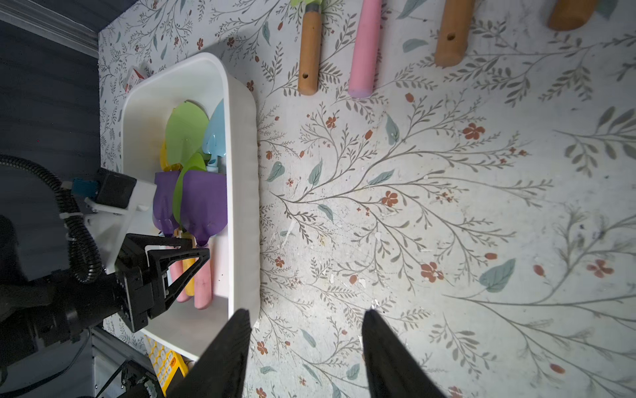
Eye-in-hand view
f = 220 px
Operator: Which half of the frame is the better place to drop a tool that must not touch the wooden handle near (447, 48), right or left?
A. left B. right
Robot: A
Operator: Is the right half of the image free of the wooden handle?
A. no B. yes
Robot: A
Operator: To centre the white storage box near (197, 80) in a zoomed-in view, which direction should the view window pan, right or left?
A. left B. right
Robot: A
